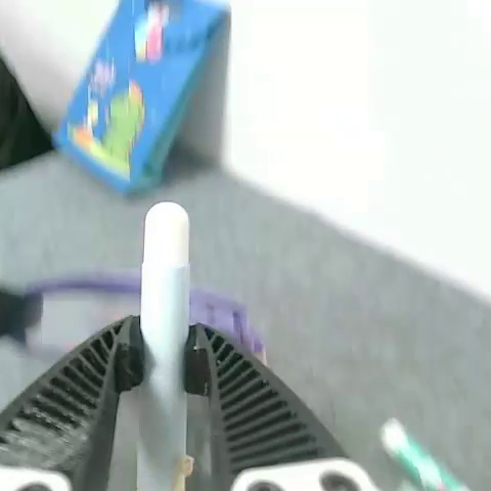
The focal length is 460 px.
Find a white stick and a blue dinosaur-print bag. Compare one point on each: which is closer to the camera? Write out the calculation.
White stick: pixel (166, 271), depth ≈ 11.7 cm
Blue dinosaur-print bag: pixel (119, 128), depth ≈ 65.6 cm
Depths: 11.7 < 65.6
Answer: white stick
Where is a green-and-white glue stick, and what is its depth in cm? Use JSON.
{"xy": [430, 475], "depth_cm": 33.9}
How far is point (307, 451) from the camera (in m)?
0.081
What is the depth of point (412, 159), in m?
0.493
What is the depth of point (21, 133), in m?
0.872
